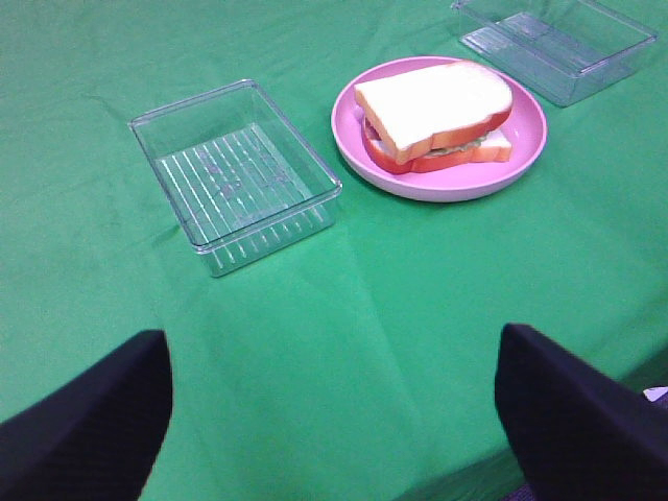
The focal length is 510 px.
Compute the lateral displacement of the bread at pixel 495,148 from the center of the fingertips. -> right 16.4 centimetres
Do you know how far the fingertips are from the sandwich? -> 39.7 centimetres
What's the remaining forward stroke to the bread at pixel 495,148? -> 39.0 centimetres
